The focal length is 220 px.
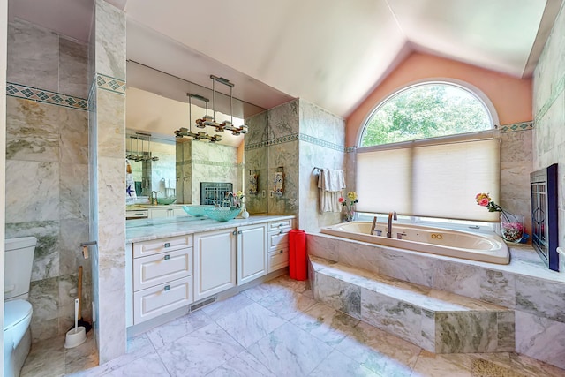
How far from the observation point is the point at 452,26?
222 centimetres

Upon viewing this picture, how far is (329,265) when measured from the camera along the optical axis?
248cm

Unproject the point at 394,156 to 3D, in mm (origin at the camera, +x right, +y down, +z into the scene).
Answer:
(1732, -493, 3348)

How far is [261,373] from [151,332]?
1028 mm

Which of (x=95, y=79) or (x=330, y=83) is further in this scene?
(x=330, y=83)

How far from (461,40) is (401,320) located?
2.91m

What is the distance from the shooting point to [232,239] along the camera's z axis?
2344 millimetres

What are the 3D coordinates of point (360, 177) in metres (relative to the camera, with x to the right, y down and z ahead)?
(1.34, -0.18, 3.70)

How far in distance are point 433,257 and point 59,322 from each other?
10.6 ft

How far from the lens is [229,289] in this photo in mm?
2342

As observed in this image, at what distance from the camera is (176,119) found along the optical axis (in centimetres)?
259

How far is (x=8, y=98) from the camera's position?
157 cm

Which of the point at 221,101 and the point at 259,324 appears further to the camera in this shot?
the point at 221,101

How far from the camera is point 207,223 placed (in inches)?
91.3

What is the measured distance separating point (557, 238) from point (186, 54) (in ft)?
11.3

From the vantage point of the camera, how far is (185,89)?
8.45ft

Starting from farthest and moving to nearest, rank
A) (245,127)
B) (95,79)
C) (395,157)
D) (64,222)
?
(395,157) > (245,127) > (64,222) > (95,79)

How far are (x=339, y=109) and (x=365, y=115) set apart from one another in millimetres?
475

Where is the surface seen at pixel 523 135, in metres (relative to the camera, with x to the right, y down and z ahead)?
(2.71, -0.60, 2.43)

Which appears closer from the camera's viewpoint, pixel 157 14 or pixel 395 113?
pixel 157 14

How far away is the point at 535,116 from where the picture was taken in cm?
227

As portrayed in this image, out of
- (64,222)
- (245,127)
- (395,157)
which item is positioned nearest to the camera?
(64,222)

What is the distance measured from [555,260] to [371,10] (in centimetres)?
272
